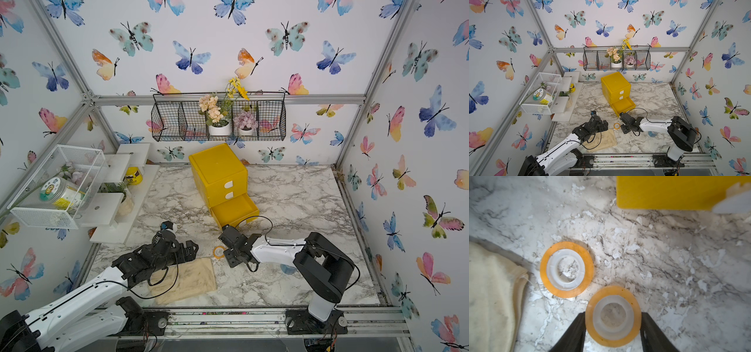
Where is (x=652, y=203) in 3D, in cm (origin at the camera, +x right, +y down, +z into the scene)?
(3.9, -5.2, 9.1)

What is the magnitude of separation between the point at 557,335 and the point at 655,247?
5.49 inches

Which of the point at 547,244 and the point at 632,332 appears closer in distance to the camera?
the point at 632,332

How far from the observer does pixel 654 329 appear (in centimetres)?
7.1

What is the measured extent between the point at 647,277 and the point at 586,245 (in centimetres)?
7.2

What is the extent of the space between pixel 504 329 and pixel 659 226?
189 mm

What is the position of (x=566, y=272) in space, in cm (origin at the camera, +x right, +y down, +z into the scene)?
(-4.8, 1.0, 10.8)

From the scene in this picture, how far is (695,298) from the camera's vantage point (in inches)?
4.10

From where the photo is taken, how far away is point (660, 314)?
0.347ft

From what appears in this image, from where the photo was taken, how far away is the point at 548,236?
10.7 cm

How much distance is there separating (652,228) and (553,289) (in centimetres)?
11.6

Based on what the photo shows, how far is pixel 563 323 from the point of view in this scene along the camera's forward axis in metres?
0.11

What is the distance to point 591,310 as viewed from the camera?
0.09 m

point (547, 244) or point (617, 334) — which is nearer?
point (617, 334)

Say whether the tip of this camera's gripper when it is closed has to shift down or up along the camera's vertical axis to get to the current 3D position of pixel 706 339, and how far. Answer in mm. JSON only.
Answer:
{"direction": "down", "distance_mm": 25}

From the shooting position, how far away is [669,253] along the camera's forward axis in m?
0.10

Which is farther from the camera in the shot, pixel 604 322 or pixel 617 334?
pixel 604 322

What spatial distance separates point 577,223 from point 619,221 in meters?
0.04

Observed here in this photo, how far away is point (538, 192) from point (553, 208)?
0.89 inches

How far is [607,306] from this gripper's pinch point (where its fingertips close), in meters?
0.01

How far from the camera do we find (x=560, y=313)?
10.9cm

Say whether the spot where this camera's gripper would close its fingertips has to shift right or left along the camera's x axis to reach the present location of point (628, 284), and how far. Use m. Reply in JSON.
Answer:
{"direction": "right", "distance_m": 0.018}

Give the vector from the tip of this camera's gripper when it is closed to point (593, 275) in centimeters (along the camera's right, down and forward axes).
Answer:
(-1.9, -3.8, 1.1)

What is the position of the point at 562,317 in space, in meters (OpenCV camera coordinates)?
(-0.053, 0.056, 0.109)

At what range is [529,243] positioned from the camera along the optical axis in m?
0.11
